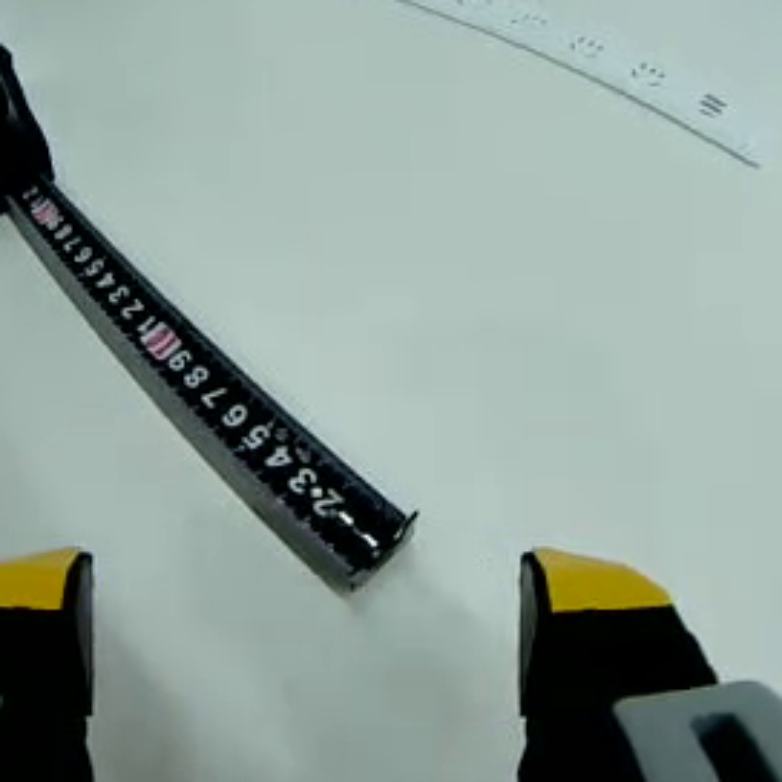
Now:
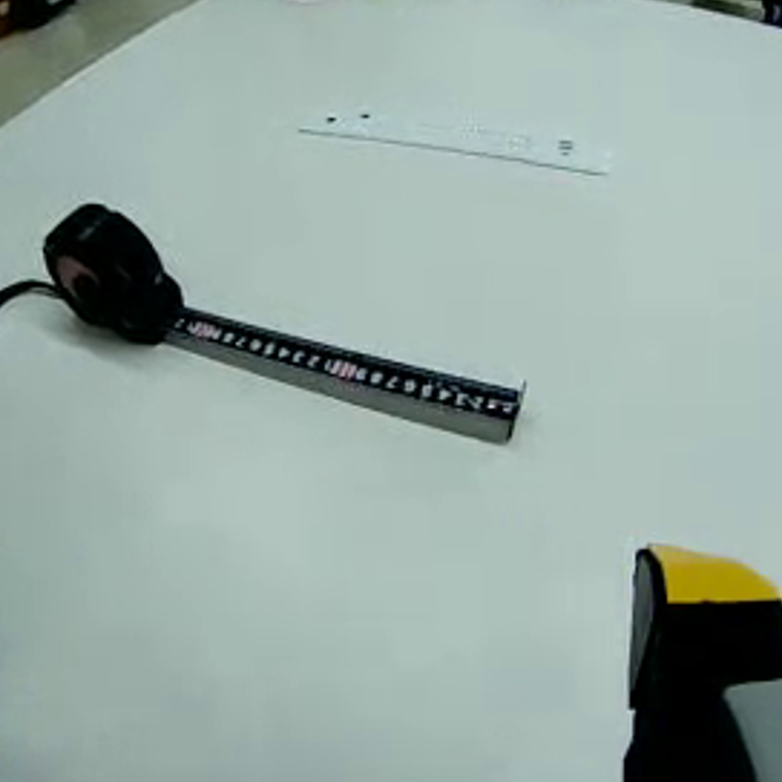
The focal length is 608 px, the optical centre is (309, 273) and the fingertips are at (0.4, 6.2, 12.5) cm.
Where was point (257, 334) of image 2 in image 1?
[93, 241]
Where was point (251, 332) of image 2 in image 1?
[89, 235]
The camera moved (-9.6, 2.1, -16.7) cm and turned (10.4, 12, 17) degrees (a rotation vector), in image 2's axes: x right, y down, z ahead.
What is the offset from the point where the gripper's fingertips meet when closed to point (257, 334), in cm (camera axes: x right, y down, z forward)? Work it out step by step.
Same point in image 1: (93, 241)
Lens distortion: small
With the camera's turn undone = (93, 241) rotated by (-10.4, -12, -17) degrees = (-51, 447)
Disparity in x = -51 - 257 = -308 px
Pixels from centre = -51 - 309 = -360 px
Depth = (focal length * move right - pixels from centre * move ahead) / disparity = (608 * (-9.6) - (-360) * (-16.7)) / (-308) = (-5836.8 - 6012) / (-308) = -11848.8 / (-308) = 38.5 cm
Right of the camera = (x - centre x) * depth / focal length = (257 - 309) * 38.5 / 608 = -3.3 cm
Down from the camera = (y - centre y) * depth / focal length = (334 - 273) * 38.5 / 608 = 3.9 cm
Offset = (right, down, depth) - fingertips = (-3.3, 3.9, 38.5) - (0.4, 6.2, 12.5) = (-3.7, -2.3, 26.0) cm
Would closing now pinch that exact spot? no
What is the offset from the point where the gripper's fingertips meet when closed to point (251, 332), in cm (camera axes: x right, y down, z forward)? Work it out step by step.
Same point in image 1: (89, 235)
Lens distortion: small
With the camera's turn undone = (89, 235) rotated by (-10.4, -12, -17) degrees = (-57, 442)
Disparity in x = -57 - 251 = -308 px
Pixels from centre = -57 - 309 = -366 px
Depth = (focal length * move right - pixels from centre * move ahead) / disparity = (608 * (-9.6) - (-366) * (-16.7)) / (-308) = (-5836.8 - 6112.2) / (-308) = -11949 / (-308) = 38.8 cm
Right of the camera = (x - centre x) * depth / focal length = (251 - 309) * 38.8 / 608 = -3.7 cm
Down from the camera = (y - centre y) * depth / focal length = (332 - 273) * 38.8 / 608 = 3.8 cm
Offset = (right, down, depth) - fingertips = (-3.7, 3.8, 38.8) - (0.4, 6.2, 12.5) = (-4.1, -2.4, 26.3) cm
Would closing now pinch that exact spot? no
